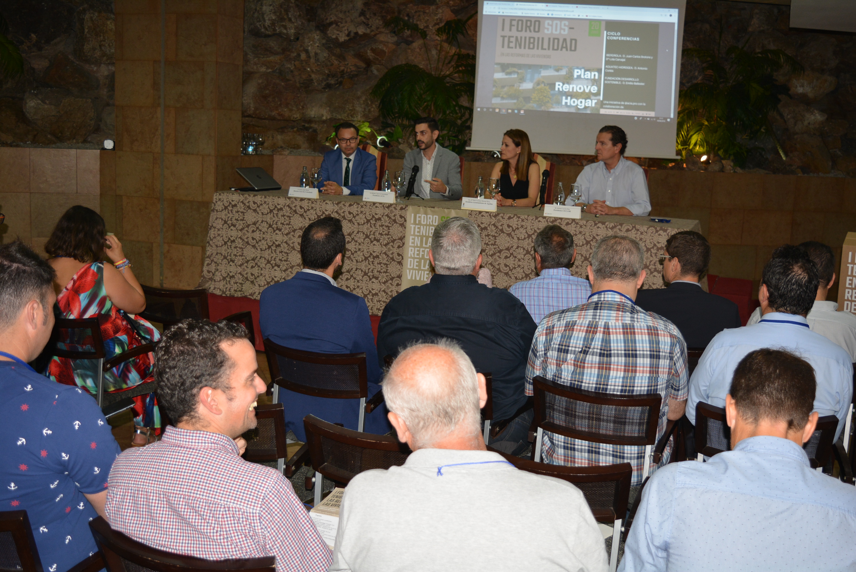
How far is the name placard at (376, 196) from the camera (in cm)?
658.6
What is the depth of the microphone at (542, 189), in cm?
669.2
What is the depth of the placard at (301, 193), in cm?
676.6
